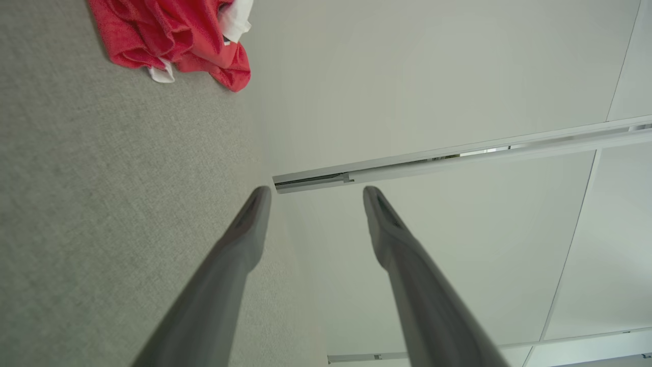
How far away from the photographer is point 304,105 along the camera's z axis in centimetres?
59.9

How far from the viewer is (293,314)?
447 millimetres

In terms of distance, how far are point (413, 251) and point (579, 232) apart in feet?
3.099

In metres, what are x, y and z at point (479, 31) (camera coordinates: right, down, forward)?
(0.314, -0.338, 0.506)

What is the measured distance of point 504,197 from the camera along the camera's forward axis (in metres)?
0.664

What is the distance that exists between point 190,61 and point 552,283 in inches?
43.77

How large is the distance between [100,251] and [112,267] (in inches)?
0.51

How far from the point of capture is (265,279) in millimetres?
343

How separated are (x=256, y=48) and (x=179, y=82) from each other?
1.297 feet

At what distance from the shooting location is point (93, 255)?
5.30 inches

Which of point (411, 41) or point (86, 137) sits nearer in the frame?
point (86, 137)

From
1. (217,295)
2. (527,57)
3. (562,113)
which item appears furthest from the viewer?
(562,113)

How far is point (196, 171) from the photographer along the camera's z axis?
0.230 m

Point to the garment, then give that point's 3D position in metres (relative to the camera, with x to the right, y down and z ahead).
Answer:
(173,35), at (-0.107, -0.110, 0.169)

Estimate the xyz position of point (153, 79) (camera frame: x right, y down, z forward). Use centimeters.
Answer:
(-13.7, -9.1, 19.1)

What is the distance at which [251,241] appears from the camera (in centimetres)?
8.4

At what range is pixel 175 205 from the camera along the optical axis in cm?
19.9
